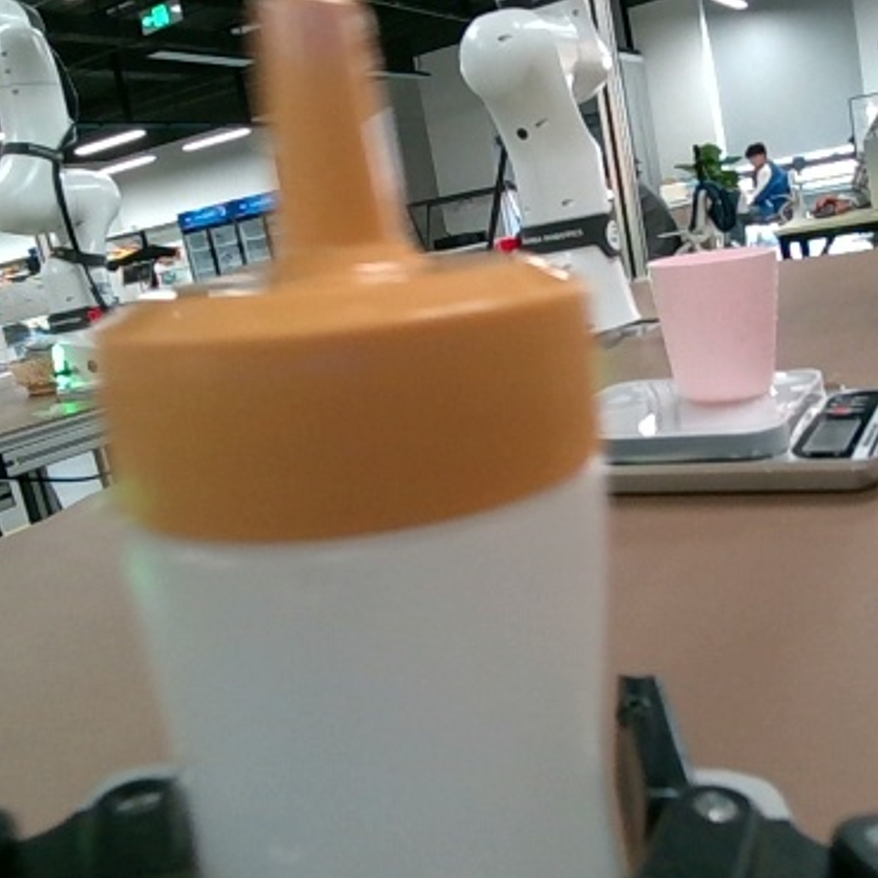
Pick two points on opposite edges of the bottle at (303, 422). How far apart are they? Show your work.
Real span ≈ 5.1 cm
Edges: (109, 434), (597, 404)
Span in the image = √((597 − 109)² + (434 − 404)²) = 489 px
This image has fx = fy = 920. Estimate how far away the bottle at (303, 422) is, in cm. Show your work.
Distance = focal length × real span / span in the image = 920 × 5.1 / 489 = 9.6 cm
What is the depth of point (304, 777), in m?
0.097
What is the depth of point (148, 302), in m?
0.093
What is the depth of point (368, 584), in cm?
9.3
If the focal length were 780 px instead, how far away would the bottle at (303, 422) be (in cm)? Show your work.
Distance = focal length × real span / span in the image = 780 × 5.1 / 489 = 8.1 cm
